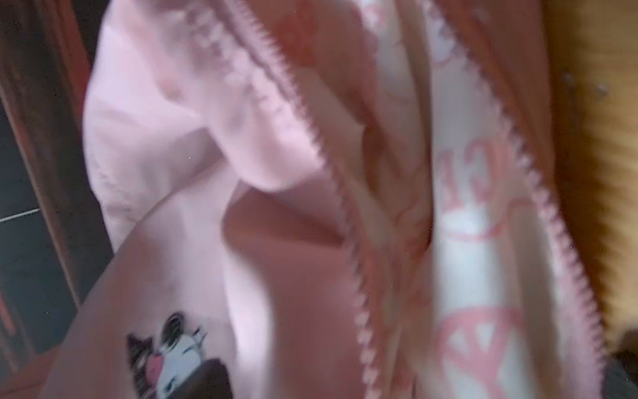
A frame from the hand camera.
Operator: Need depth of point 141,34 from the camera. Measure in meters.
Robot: 0.121 meters from the camera.
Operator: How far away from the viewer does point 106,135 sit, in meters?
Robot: Somewhere near 0.176 meters.
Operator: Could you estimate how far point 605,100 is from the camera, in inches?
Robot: Around 2.9 inches.
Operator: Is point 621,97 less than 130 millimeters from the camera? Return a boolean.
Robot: true
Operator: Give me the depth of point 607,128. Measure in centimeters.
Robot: 7.6 centimeters or so.
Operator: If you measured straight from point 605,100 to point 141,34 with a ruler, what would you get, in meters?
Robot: Close to 0.112 meters.
